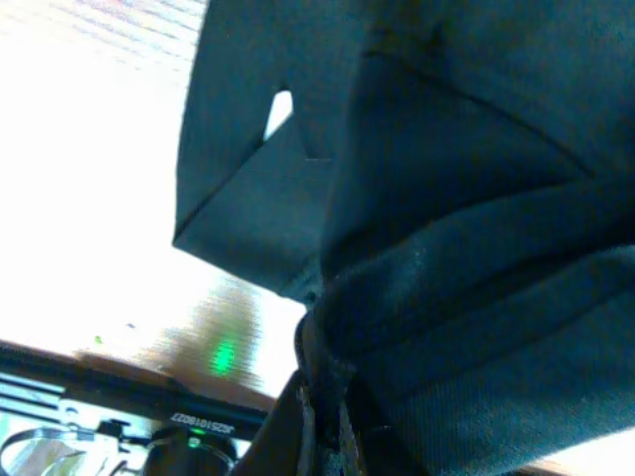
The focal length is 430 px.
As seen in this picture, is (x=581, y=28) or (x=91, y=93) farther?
(x=91, y=93)

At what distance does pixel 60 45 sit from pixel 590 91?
227mm

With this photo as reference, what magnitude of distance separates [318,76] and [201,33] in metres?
0.051

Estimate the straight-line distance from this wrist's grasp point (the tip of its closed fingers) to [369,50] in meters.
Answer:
0.137

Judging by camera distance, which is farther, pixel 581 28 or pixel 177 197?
pixel 177 197

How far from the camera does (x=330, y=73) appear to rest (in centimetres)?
18.2

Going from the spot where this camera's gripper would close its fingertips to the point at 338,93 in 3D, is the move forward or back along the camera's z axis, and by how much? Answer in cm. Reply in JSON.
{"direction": "forward", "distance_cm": 9.0}

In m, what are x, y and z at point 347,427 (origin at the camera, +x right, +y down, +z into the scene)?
(0.005, 0.031, 0.070)

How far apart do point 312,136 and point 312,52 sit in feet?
0.119

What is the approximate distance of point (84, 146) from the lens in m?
0.218

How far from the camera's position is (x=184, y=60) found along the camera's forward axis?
0.188 meters

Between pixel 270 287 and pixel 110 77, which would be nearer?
pixel 110 77

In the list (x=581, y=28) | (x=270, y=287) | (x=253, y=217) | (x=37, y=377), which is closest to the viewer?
(x=581, y=28)

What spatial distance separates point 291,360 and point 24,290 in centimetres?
18.2

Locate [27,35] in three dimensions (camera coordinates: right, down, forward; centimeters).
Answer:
(-12.7, -8.9, 19.0)

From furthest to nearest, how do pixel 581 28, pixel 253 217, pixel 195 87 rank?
1. pixel 253 217
2. pixel 195 87
3. pixel 581 28

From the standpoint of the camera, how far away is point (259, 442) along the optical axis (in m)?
0.062

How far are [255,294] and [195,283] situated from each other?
3.8 centimetres

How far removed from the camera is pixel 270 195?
217mm

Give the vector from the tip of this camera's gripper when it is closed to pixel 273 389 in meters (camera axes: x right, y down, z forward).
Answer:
(-0.034, 0.078, 0.223)

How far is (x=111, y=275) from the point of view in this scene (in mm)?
268

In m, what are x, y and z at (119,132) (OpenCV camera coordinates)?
(-0.097, -0.052, 0.212)

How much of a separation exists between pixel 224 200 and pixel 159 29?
81 mm

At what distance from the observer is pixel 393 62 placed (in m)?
0.175

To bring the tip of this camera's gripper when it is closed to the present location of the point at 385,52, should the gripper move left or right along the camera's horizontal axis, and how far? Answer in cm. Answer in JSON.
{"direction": "right", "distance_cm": 2.6}

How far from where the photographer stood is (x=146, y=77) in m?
0.194

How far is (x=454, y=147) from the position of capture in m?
0.178
